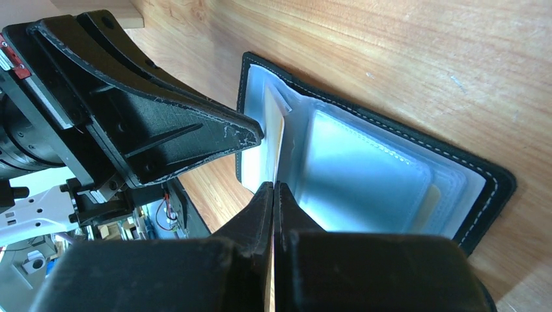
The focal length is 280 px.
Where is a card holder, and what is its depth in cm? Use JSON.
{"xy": [378, 179], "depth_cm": 11.5}
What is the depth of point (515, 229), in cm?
8.6
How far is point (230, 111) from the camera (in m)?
0.167
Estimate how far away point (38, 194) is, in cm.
38.5
